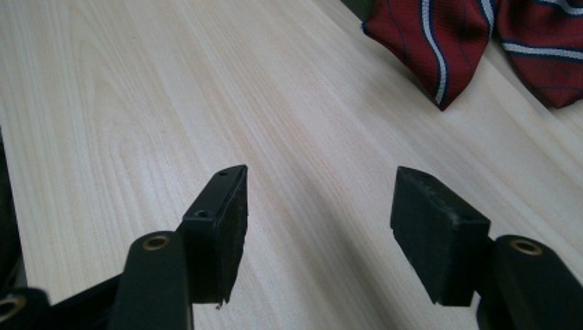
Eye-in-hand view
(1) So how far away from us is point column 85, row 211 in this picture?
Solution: 6.3 inches
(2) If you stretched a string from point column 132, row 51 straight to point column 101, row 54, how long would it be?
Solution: 0.9 inches
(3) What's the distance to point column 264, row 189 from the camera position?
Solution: 6.0 inches
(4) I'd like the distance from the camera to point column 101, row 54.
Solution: 7.9 inches
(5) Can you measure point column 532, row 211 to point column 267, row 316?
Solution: 5.0 inches
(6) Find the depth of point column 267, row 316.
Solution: 5.2 inches
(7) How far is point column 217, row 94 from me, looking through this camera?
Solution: 6.9 inches
